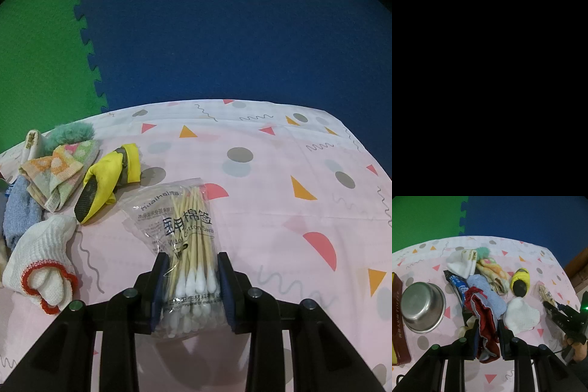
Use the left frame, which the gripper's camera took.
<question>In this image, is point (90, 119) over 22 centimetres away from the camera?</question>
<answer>yes</answer>
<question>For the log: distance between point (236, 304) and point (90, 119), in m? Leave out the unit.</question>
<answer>0.451</answer>
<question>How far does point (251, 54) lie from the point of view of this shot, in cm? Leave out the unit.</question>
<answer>28.0</answer>
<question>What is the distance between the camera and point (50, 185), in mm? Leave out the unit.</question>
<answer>153</answer>
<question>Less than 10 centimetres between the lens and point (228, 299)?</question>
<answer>yes</answer>
